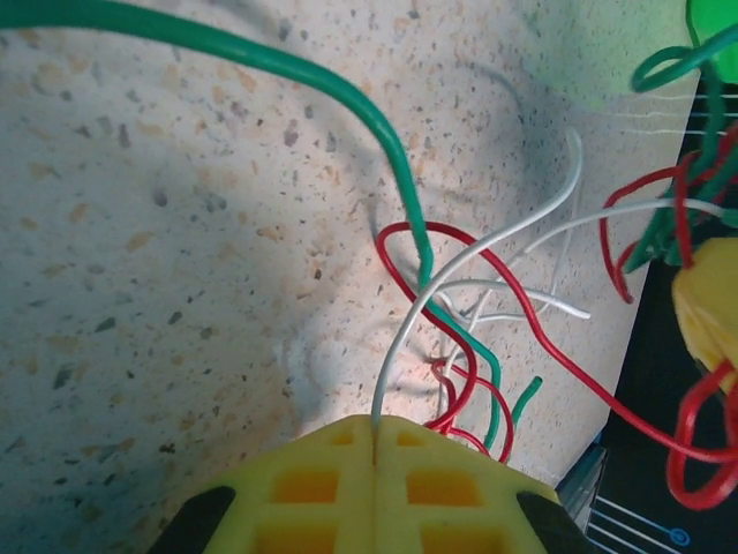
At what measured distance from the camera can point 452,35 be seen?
0.351 ft

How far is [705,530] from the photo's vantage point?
1.530ft

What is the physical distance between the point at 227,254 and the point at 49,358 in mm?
28

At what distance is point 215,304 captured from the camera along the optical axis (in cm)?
7.4

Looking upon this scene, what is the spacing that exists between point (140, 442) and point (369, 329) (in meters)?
0.055

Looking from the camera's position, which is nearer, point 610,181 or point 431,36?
point 431,36

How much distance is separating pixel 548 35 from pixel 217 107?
0.128 m

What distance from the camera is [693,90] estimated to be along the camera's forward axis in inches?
16.13

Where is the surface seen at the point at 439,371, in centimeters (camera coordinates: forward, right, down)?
(13.9, 2.2, 2.9)

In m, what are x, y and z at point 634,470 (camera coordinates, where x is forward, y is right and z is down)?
(0.505, 0.302, 0.220)

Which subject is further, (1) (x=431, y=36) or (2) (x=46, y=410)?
(1) (x=431, y=36)

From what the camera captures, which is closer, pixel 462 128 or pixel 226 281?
pixel 226 281

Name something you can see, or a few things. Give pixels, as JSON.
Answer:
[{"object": "white wire", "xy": [479, 244]}]

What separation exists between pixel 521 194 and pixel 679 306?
0.228 ft

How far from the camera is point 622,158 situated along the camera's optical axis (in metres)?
0.261

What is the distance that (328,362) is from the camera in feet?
0.326

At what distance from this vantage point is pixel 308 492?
0.072 meters

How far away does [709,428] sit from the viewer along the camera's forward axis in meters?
0.464
